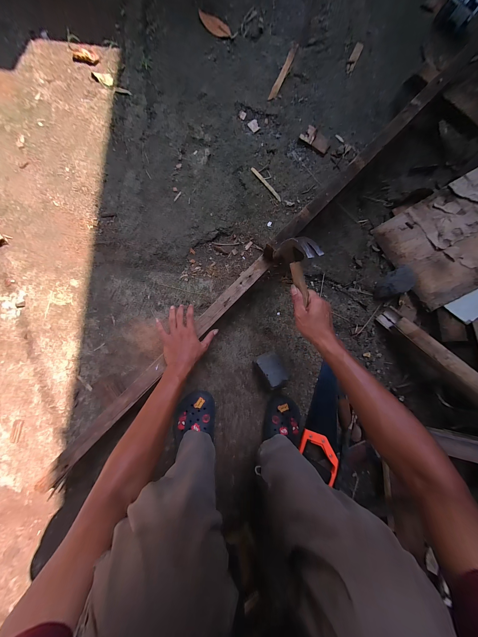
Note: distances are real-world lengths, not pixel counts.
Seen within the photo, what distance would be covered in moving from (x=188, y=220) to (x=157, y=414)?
576mm

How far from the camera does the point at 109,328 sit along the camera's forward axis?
24.48 inches

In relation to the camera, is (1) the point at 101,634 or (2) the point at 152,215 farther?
(2) the point at 152,215

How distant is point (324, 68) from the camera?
0.784 m

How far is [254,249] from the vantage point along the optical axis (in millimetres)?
716

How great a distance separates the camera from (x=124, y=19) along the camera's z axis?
0.715 m

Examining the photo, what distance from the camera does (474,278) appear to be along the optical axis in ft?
2.160

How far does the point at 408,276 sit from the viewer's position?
0.648 meters

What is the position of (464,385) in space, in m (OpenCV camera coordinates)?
(0.603, 0.180, 0.569)

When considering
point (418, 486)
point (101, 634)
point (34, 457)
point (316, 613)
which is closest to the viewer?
point (101, 634)

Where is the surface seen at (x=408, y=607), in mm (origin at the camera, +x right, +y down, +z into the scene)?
(129, 220, 162)

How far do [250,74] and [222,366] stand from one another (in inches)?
40.28

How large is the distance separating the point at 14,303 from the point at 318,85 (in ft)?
4.051

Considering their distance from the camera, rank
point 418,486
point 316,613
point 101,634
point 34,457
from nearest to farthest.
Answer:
point 101,634 < point 316,613 < point 418,486 < point 34,457

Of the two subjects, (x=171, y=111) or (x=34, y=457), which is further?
(x=171, y=111)

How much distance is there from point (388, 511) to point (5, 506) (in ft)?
3.443

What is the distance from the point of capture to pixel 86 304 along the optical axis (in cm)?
62.2

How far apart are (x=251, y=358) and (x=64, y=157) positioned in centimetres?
85.1

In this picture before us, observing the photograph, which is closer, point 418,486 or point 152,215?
point 418,486

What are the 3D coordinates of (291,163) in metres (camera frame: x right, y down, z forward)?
(0.183, -0.538, 0.739)

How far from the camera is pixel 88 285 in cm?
62.7

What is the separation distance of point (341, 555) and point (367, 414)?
0.207 m

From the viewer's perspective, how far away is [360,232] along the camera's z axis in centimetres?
73.5
